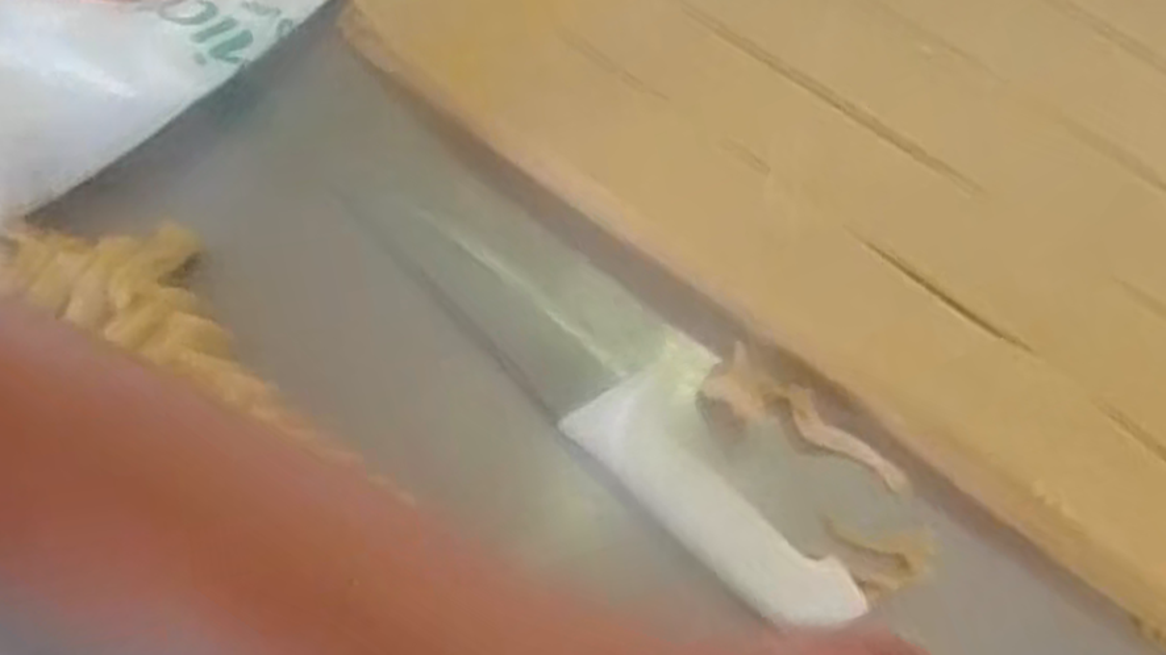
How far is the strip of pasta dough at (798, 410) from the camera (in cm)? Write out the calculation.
Opposite edges: (715, 365), (904, 493)
Physical span: about 9.8 cm
Span in the image = sqrt((904 - 715)^2 + (493 - 365)^2) = 228 px
Focal length: about 1050 px
Depth = focal length * physical span / span in the image = 1050 * 9.8 / 228 = 45.1 cm
